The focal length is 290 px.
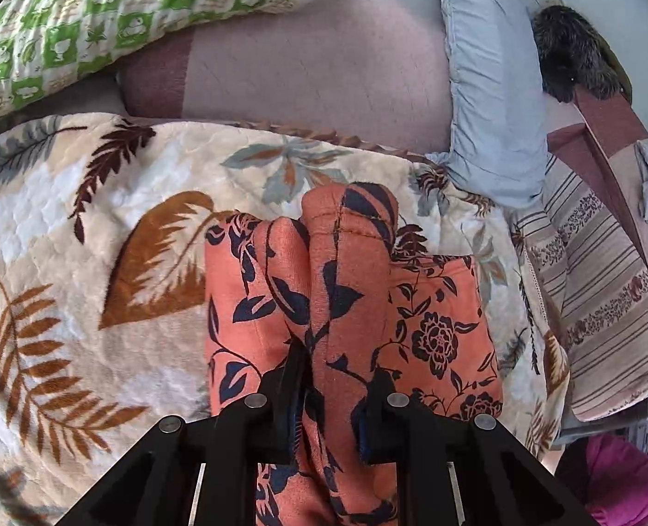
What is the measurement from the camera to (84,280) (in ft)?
0.601

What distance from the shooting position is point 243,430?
6.4 centimetres

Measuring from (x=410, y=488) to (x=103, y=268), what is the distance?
257mm

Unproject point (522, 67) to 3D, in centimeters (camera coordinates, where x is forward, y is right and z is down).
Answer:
(38.6, 40.9, -40.7)

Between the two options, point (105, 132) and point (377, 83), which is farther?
point (377, 83)

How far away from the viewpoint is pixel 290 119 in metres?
0.418

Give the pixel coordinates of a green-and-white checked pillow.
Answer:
(105, 27)

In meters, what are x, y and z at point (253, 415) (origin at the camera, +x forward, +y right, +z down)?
(0.071, -0.019, 0.042)

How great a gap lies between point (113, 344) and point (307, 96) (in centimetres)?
41.5

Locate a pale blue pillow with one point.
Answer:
(493,96)

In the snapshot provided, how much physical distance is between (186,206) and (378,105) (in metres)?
0.366

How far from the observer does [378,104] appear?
1.443ft

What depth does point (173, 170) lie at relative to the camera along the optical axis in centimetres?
25.7

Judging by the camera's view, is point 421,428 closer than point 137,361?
Yes

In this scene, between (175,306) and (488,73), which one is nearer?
(175,306)

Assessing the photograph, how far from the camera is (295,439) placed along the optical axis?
0.075 meters

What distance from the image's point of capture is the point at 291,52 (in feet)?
1.107

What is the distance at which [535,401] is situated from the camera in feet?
1.233

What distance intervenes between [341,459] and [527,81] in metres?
0.697
